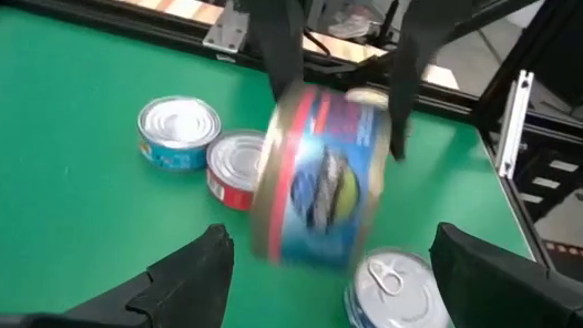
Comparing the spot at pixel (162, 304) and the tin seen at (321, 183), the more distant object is the tin seen at (321, 183).
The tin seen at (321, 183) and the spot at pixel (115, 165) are 0.290 m apart.
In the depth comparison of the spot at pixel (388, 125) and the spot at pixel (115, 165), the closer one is the spot at pixel (388, 125).
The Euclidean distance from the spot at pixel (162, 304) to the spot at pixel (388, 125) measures 0.119 m.
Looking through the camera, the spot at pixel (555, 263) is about 1.545 m away.
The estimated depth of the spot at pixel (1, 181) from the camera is 0.318 m.
